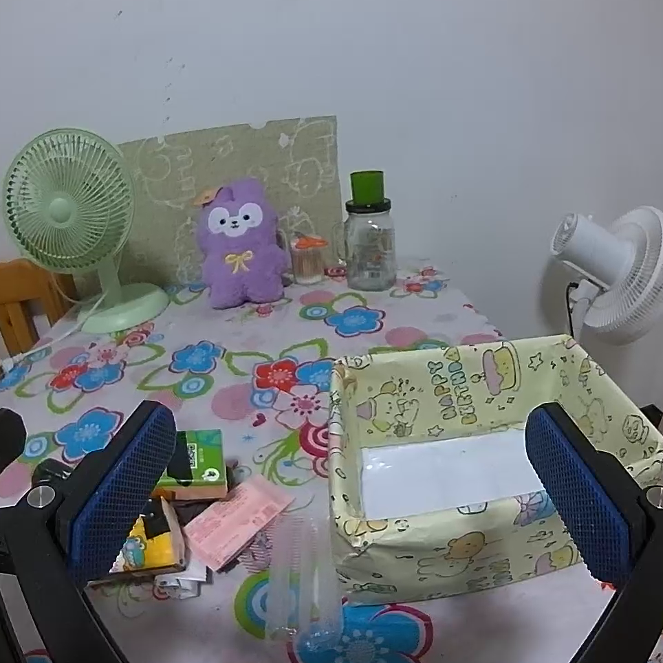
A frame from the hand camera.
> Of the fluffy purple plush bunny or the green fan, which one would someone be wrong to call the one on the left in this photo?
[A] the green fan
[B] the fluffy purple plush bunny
[B]
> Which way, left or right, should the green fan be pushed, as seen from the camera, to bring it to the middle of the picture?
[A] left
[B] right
[B]
